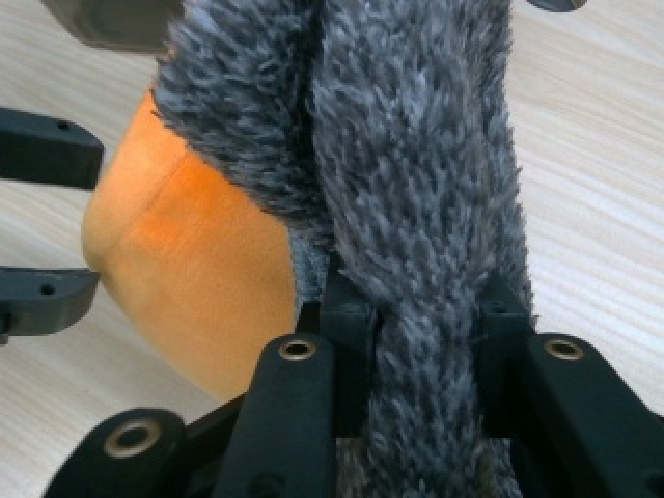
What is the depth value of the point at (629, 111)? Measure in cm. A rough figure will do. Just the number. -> 25
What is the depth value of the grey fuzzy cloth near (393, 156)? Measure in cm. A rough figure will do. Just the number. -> 7
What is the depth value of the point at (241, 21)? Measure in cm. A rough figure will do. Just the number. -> 7
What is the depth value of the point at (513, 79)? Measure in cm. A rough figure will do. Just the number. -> 26
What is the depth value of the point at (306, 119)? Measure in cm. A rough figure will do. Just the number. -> 8
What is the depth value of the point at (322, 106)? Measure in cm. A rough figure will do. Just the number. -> 7
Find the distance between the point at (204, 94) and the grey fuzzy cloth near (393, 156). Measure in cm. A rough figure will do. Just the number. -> 3
